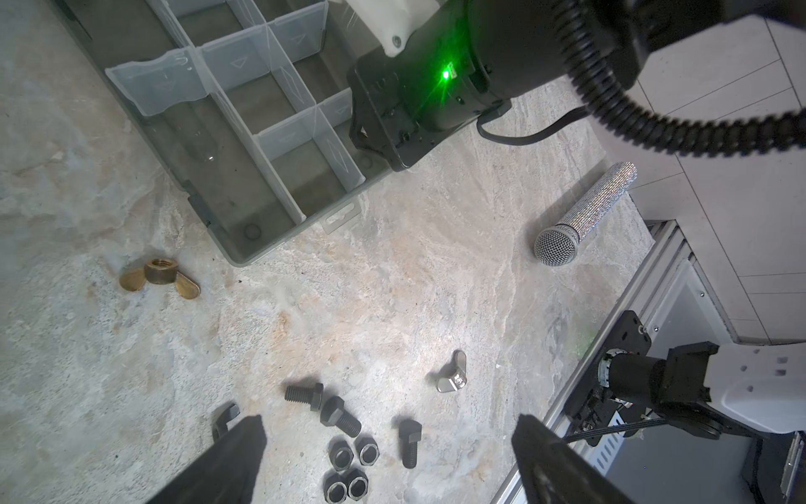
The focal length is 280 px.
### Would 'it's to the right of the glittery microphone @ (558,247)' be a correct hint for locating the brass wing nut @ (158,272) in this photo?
no

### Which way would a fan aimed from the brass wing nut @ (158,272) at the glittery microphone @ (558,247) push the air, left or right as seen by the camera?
right

